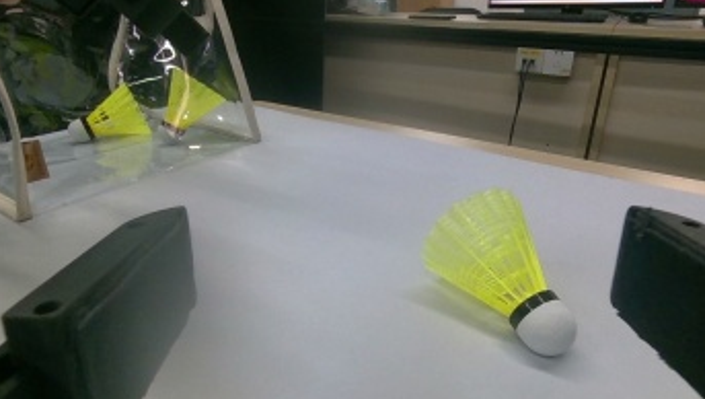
<question>Range to the spot at pixel (506, 171)? (Unit: mm) A rough figure will do.</question>
<answer>429 millimetres</answer>
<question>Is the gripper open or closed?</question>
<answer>It is open.</answer>
<question>What is the depth value of the spot at pixel (605, 134)? (Unit: mm) A rough figure will do.</question>
<answer>1244 millimetres</answer>
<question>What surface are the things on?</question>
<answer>They are on a smooth, pale tabletop.</answer>
<question>In the actual world, the bag at (19, 167) is how far from the shuttlecock at (496, 262)? (Unit: mm) A rough figure will do.</question>
<answer>344 millimetres</answer>
<question>Which of the bag at (19, 167) and the shuttlecock at (496, 262) is the camera farther from?</question>
<answer>the bag</answer>
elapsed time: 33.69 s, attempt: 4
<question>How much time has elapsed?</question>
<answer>The elapsed time is 33.69 s.</answer>
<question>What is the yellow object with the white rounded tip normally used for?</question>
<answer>It is normally hit back and forth with rackets in badminton.</answer>
